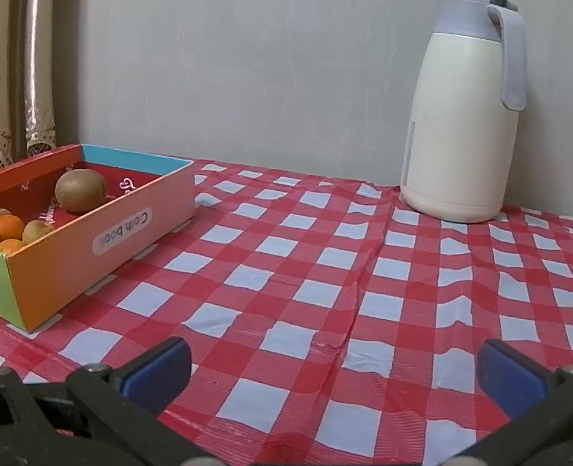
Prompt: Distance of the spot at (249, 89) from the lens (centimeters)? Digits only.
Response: 64.3

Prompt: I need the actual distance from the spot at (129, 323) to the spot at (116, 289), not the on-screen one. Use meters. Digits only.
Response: 0.046

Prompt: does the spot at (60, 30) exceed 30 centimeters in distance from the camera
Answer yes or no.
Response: Yes.

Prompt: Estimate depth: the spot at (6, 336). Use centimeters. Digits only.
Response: 24.7

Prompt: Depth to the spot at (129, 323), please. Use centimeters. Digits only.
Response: 28.1

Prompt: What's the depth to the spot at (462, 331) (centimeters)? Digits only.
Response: 27.8

